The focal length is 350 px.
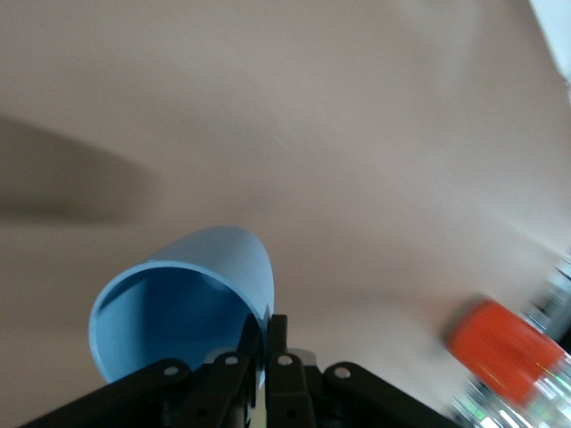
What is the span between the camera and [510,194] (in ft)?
2.253

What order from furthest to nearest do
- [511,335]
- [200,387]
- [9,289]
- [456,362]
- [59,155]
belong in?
[456,362] > [511,335] > [9,289] > [59,155] > [200,387]

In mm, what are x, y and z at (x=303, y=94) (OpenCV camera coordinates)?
(15, -119, 333)

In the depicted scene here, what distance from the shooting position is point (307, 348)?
1.832 ft

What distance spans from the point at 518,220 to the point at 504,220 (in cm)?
7.3

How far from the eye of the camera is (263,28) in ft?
0.933

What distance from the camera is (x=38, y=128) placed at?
9.34 inches

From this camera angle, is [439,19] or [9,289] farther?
[439,19]

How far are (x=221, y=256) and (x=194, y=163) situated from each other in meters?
0.178

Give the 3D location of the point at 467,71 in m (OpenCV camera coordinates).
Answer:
(0.231, -0.188, 0.441)

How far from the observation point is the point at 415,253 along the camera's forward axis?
0.595m

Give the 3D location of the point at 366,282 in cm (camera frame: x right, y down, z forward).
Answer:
(12.6, 10.4, 55.8)

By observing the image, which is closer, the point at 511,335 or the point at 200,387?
the point at 200,387

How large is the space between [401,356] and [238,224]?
0.609 metres

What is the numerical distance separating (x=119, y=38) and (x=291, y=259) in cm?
29.2

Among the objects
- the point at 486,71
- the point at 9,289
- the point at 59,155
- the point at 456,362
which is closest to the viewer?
the point at 59,155

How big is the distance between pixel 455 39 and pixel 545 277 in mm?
1054

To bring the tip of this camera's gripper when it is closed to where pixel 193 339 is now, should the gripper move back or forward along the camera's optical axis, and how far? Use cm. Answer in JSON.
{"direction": "forward", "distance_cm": 3.7}

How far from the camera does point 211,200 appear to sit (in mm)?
335

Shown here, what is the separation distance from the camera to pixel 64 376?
342 millimetres

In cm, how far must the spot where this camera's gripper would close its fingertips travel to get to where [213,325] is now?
6.2

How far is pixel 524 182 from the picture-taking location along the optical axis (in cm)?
69.2

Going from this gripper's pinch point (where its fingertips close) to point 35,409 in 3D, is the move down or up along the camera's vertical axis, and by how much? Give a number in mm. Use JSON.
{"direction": "down", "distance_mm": 129}

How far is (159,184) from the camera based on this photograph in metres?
0.301

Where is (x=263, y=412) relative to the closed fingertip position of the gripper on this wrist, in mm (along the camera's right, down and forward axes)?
(-3, 43, 22)

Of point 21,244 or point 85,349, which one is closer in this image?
point 21,244

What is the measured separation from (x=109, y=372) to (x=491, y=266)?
0.870 m
